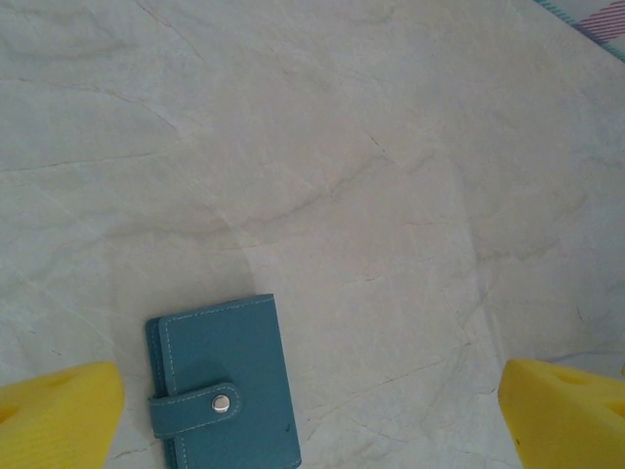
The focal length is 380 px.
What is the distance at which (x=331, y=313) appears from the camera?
280 millimetres

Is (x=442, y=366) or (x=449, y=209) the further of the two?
(x=449, y=209)

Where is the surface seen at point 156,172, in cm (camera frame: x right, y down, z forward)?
(-9.1, -3.8, 23.1)

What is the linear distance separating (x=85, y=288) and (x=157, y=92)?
0.410 ft

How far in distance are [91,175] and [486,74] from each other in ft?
1.317

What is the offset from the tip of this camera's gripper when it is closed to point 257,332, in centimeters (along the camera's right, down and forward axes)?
(-3.0, 2.2, 13.5)

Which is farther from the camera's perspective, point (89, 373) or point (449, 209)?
point (449, 209)

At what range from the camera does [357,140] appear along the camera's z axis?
312 mm

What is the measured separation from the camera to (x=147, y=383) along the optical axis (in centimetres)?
21.4

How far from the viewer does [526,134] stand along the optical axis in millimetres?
439

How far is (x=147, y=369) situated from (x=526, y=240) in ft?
1.278

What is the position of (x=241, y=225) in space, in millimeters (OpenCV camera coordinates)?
(-43, -7, 254)

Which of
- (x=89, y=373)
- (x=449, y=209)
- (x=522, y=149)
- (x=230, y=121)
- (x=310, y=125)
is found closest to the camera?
(x=89, y=373)

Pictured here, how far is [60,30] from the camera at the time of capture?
214 mm

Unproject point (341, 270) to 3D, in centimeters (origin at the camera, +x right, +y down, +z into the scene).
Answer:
(2.6, 2.6, 28.8)

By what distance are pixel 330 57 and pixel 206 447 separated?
0.289 metres

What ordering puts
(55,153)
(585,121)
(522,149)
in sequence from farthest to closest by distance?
(585,121), (522,149), (55,153)

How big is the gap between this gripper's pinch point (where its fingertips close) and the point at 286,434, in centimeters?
15.9

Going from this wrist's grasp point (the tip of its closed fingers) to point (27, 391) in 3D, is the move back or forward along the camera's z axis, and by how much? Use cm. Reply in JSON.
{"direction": "back", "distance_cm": 1.8}

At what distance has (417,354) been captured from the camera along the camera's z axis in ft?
1.035

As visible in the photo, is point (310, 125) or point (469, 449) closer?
point (310, 125)

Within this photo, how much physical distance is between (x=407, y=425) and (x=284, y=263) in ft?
0.544

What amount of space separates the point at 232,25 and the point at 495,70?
0.307 m

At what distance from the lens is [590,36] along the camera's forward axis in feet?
1.934

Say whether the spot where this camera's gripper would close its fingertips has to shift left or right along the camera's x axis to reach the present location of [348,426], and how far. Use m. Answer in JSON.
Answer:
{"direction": "right", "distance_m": 0.029}

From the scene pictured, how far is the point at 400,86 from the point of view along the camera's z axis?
1.133 ft

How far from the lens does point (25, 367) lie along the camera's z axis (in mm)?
188
